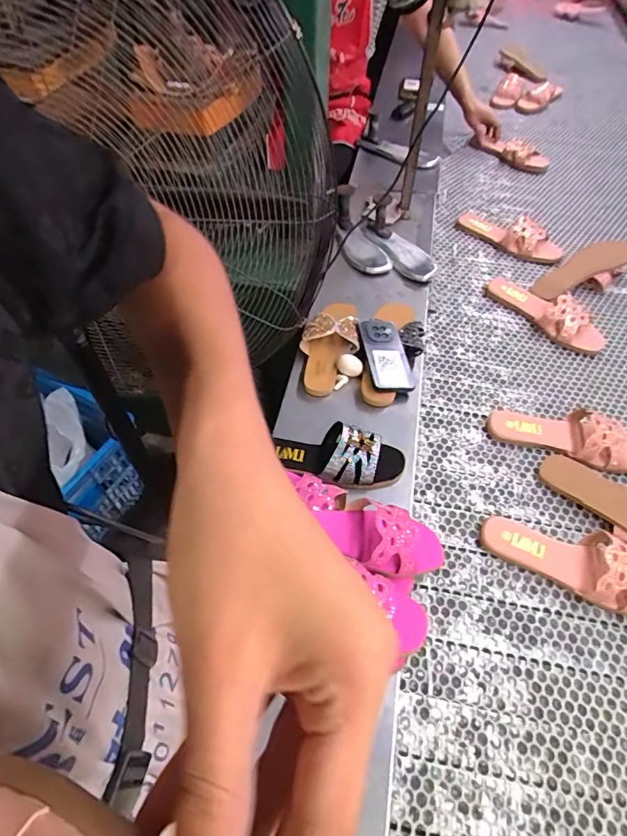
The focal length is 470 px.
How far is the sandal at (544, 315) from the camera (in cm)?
96.6
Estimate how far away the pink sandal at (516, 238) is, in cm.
112.0
